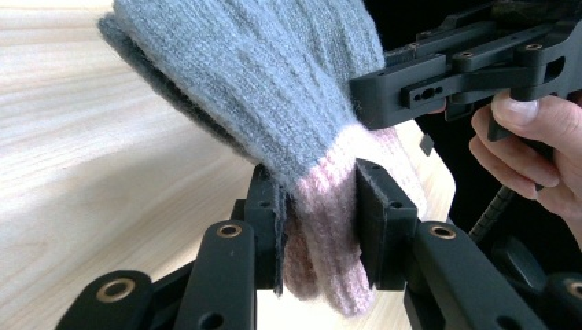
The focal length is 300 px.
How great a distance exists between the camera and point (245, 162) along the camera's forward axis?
0.236 meters

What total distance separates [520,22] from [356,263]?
14.9 cm

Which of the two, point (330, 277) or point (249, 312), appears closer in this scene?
point (249, 312)

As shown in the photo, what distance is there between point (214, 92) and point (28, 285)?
135mm

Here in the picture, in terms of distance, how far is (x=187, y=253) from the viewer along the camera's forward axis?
183 mm

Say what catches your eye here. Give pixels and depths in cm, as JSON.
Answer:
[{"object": "grey glove", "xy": [275, 90], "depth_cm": 8.9}]

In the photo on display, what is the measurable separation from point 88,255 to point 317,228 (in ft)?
0.431

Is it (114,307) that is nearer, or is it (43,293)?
(114,307)

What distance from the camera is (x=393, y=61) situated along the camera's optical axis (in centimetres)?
14.5

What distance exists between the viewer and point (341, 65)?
0.119 meters

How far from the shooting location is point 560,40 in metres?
0.113

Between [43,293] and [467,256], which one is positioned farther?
[43,293]

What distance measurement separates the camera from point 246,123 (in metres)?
0.085

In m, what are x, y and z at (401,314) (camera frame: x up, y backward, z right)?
(-0.139, -0.276, 0.103)

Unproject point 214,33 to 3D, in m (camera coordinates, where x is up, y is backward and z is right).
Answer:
(0.037, -0.084, -0.022)

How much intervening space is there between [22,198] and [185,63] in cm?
13.2

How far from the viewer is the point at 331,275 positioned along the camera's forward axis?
0.303 ft

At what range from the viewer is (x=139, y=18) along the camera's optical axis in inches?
2.91
